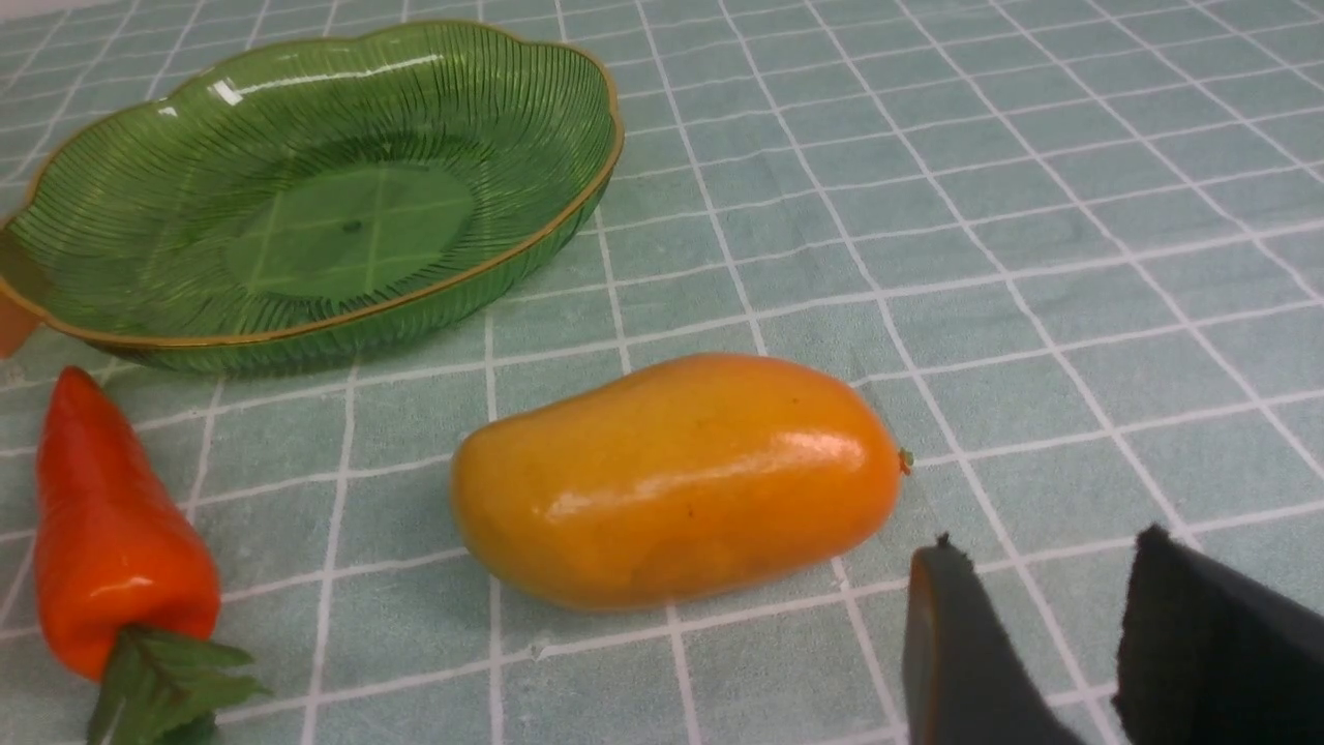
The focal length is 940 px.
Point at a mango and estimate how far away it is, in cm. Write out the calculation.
Position in the image: (659, 493)
Endpoints: (469, 549), (880, 420)
Apparent span = sqrt((880 - 469)^2 + (549 - 420)^2) = 431 px
Actual span: about 11.2 cm
Depth = focal length * actual span / apparent span = 940 * 11.2 / 431 = 24.4 cm
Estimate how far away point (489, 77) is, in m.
0.46
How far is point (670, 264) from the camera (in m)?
0.37
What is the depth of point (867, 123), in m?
0.44
